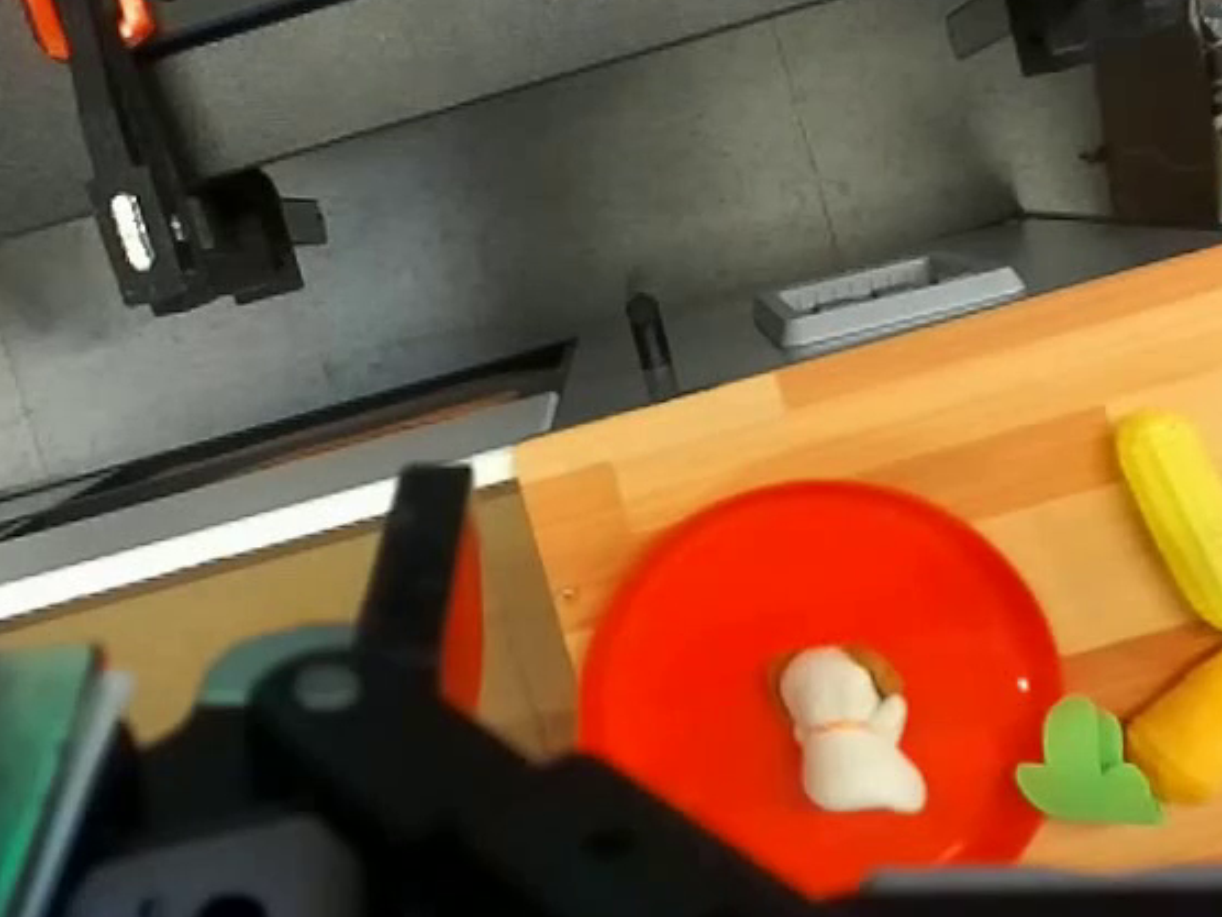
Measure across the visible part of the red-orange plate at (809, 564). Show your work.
Real span ~ 17.6 cm
Edge pixels: (650, 554), (1023, 798)
Span in pixels = sqrt((1023 - 650)**2 + (798 - 554)**2) = 446 px
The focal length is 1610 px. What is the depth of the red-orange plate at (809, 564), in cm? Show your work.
Depth = focal length * real span / span in pixels = 1610 * 17.6 / 446 = 63.5 cm
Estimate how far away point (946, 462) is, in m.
0.624
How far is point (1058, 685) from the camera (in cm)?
62.4
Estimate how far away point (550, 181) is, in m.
1.339
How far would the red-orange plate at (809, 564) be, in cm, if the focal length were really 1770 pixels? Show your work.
Depth = focal length * real span / span in pixels = 1770 * 17.6 / 446 = 69.8 cm
